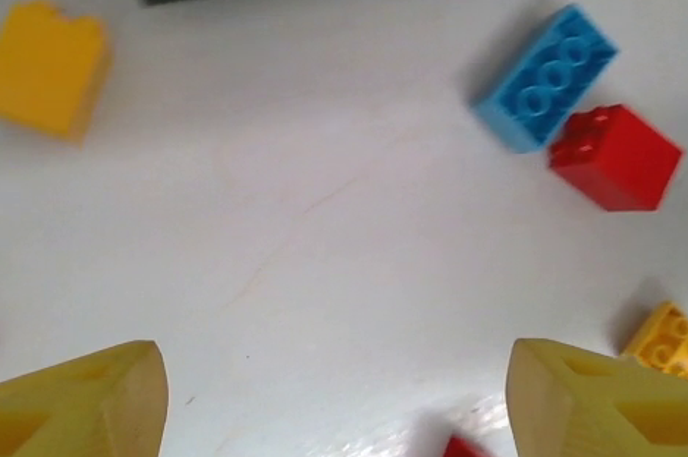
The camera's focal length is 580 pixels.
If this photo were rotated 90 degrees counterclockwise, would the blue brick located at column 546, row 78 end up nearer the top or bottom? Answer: Top.
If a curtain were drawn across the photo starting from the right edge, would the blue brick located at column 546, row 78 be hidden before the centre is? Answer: Yes.
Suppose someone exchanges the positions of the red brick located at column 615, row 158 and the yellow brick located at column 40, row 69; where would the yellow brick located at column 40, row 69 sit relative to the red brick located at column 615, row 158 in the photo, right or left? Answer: Right.
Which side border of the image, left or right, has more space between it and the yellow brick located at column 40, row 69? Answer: Right.
